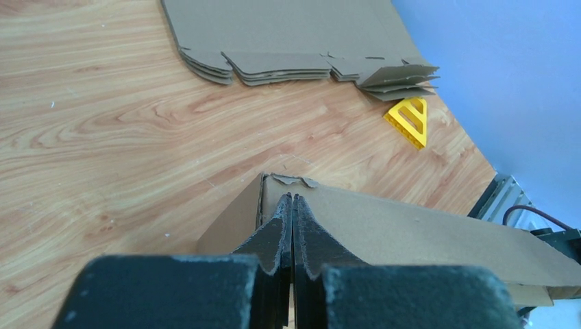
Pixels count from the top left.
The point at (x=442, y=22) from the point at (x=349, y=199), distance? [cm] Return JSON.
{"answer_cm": 67.5}

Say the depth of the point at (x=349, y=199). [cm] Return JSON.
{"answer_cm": 18.0}

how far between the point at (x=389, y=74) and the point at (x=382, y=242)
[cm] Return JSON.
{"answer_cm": 42.4}

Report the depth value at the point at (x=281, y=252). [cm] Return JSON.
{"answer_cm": 8.2}

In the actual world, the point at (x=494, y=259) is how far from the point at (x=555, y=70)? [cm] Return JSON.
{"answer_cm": 57.0}

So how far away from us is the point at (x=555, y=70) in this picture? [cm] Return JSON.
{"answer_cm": 56.5}

